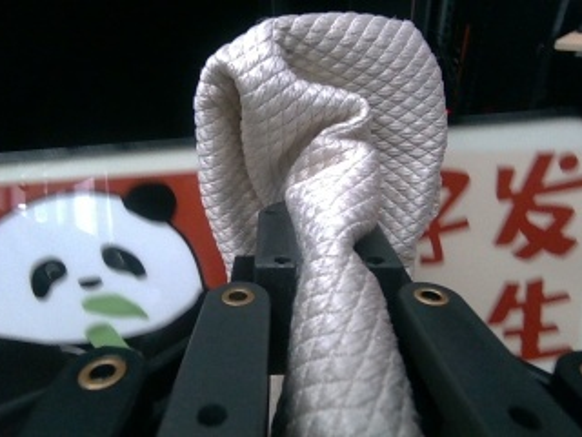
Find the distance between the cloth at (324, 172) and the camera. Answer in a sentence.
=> The distance between the camera and the cloth at (324, 172) comes out to 94 millimetres.
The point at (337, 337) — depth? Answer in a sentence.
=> Measured from the camera, the point at (337, 337) is 66 millimetres away.
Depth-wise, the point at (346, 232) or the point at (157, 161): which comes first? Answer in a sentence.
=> Between the point at (346, 232) and the point at (157, 161), the one that comes first in depth is the point at (346, 232).
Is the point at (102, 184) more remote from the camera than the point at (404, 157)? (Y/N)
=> Y
